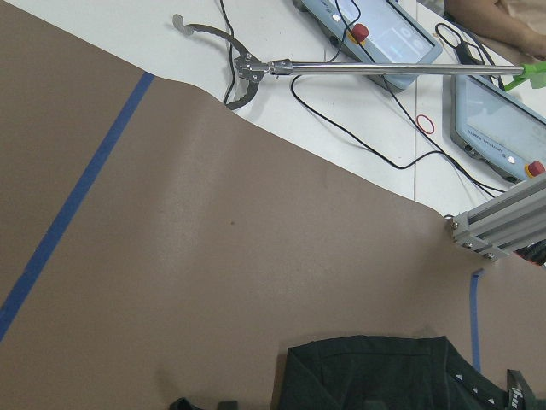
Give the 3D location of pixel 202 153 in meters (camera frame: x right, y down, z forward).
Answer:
(-0.065, -0.049, 0.363)

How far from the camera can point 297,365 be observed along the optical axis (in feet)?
1.003

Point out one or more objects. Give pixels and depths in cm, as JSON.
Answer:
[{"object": "aluminium post", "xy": [503, 222], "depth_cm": 40.7}]

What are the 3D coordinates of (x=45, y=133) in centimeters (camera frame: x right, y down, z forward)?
(-17.7, -5.7, 30.8)

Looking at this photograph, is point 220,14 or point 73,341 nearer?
point 73,341

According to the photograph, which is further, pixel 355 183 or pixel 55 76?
pixel 355 183

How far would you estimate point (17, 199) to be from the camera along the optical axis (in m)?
0.279

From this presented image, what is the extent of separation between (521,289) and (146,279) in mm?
433

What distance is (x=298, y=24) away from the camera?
2.284ft

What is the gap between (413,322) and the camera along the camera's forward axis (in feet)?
1.252

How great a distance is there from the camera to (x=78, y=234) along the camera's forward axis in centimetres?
28.6

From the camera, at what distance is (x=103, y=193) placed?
307 millimetres

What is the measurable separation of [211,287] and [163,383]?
0.249ft

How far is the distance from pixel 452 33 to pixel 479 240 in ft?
2.324

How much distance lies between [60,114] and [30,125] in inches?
0.96

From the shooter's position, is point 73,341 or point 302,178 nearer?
point 73,341

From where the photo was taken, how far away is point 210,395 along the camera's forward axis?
278mm

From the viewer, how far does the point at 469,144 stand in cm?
72.6
